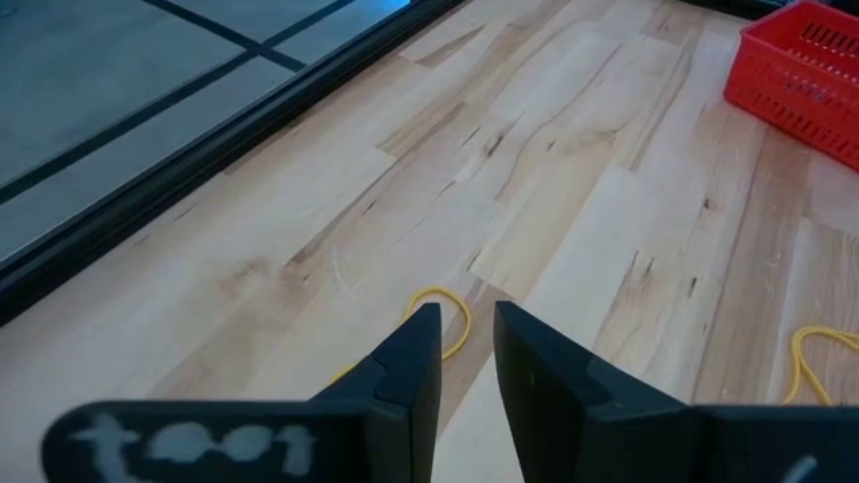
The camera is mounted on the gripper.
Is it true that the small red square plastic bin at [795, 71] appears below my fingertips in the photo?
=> no
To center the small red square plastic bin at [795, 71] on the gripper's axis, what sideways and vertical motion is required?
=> right 26.8cm, up 6.9cm
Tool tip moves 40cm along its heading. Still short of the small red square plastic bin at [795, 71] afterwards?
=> no
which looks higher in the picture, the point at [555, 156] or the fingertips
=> the point at [555, 156]
